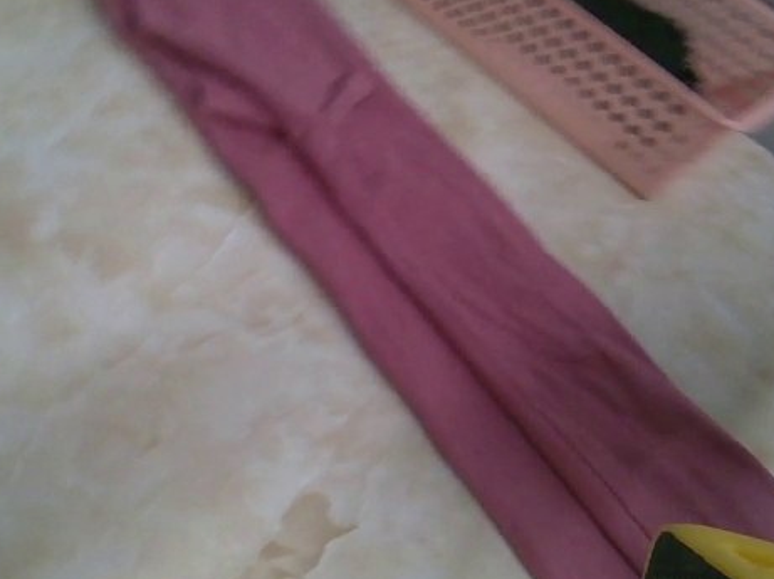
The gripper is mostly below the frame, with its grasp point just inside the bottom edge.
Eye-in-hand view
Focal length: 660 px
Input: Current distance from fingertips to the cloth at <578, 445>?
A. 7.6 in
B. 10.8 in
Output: B
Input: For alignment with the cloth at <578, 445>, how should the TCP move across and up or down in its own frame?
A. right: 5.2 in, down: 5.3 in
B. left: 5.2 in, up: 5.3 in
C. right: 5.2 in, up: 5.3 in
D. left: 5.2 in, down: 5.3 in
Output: A
